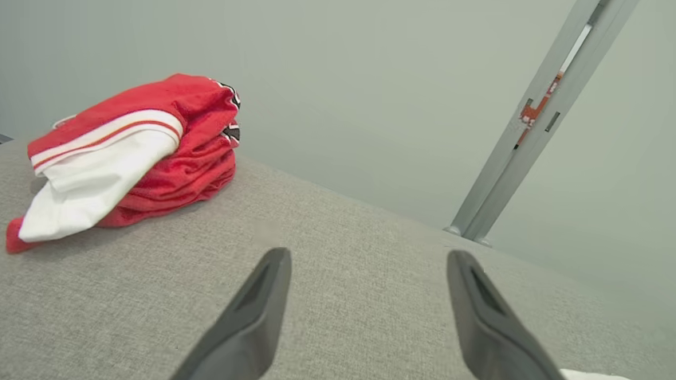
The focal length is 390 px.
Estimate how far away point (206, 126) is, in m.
0.308
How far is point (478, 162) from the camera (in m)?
0.693
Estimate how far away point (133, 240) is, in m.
0.262
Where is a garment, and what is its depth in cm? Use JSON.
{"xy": [135, 158], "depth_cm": 25.4}
